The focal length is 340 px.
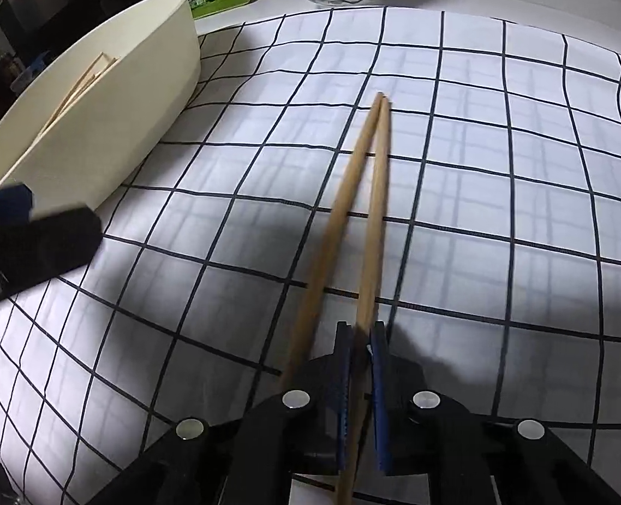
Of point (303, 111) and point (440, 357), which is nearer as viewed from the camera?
point (440, 357)

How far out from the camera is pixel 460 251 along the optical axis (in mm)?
135

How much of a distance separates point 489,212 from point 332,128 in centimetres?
10.1

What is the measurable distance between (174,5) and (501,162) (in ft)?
1.06

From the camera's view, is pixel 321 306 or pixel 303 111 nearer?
pixel 321 306

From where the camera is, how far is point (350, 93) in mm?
201

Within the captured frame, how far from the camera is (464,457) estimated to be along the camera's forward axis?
0.05m

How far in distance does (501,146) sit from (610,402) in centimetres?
14.3

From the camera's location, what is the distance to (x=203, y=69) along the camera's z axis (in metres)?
0.27

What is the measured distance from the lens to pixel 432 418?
68mm

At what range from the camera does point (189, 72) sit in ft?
0.72

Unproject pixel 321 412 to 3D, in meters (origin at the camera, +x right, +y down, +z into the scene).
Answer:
(0.002, 0.039, 0.076)

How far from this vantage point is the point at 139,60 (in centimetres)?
16.2

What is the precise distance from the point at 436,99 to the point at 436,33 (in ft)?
0.24

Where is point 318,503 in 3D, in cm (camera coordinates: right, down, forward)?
(0.0, 9.3, 10.0)

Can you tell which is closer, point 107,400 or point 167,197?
point 107,400

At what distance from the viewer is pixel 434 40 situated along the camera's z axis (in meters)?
0.20

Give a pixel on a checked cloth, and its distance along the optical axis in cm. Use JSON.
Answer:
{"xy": [547, 190], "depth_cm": 13.7}
